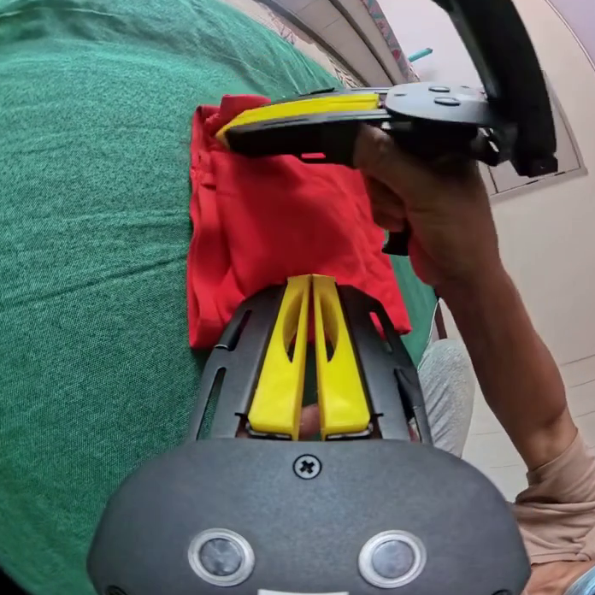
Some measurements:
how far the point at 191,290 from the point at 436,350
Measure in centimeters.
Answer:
About 71.0 cm apart.
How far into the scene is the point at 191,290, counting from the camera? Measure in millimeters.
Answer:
Looks like 188 mm.
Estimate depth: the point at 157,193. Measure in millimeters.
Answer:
Looks like 178 mm.
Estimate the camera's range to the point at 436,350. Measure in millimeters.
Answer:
The point at 436,350 sits about 655 mm away.
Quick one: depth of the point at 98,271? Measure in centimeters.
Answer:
I'd say 13.8 cm.
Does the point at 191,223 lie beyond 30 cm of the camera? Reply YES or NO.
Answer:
NO.
